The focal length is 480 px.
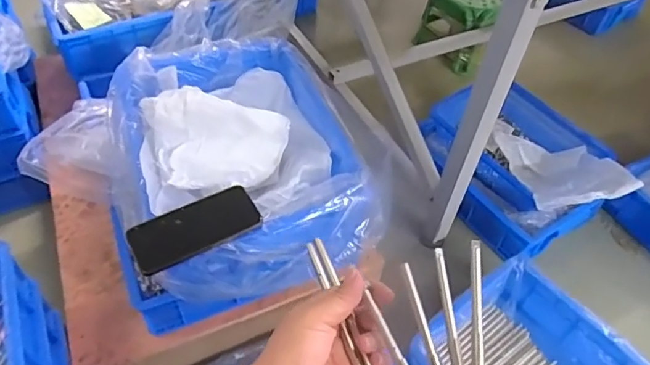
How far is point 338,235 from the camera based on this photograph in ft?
2.291

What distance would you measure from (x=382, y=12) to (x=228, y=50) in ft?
4.650

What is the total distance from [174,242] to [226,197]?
0.092 m

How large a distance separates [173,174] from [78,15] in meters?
0.622

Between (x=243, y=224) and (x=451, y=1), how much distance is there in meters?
1.175

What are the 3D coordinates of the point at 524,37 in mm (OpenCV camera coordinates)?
(282, -205, 684)

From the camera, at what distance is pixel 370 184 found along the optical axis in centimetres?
69.4

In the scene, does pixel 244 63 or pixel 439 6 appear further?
pixel 439 6

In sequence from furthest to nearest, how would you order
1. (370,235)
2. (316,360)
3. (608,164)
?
1. (608,164)
2. (370,235)
3. (316,360)

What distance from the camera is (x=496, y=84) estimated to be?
0.740 metres

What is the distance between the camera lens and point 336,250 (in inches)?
27.09

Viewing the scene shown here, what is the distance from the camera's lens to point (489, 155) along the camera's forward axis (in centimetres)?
115.4

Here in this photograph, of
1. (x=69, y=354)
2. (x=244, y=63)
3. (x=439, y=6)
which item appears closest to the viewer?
(x=69, y=354)

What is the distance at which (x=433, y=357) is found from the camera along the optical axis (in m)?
0.373

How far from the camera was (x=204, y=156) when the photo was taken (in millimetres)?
738

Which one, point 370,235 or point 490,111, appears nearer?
point 370,235

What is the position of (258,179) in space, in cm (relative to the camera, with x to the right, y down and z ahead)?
(-10.1, -0.5, 74.0)

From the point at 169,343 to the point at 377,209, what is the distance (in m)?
0.432

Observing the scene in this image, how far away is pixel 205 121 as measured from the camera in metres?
0.721

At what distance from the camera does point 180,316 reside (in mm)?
792

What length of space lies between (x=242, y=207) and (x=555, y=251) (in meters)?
0.842

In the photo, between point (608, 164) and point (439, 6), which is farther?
point (439, 6)

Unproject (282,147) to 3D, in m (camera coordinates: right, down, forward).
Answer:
(-0.069, -0.057, 0.785)
